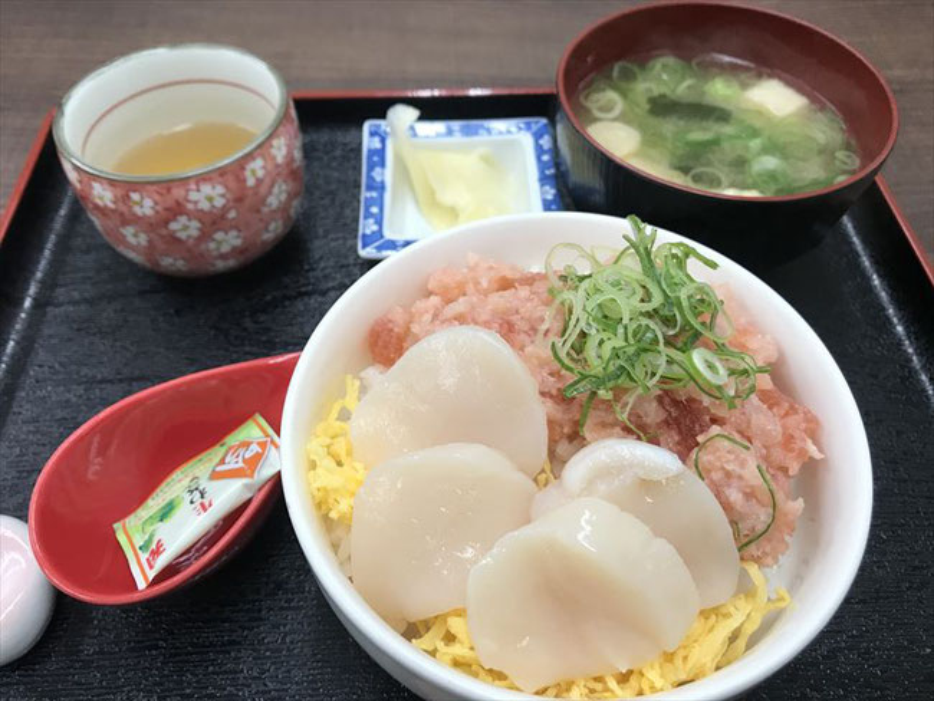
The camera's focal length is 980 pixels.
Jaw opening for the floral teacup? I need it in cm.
8.7
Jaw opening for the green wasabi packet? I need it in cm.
1.9
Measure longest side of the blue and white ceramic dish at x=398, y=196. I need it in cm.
7.7
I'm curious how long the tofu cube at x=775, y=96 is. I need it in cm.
2.4
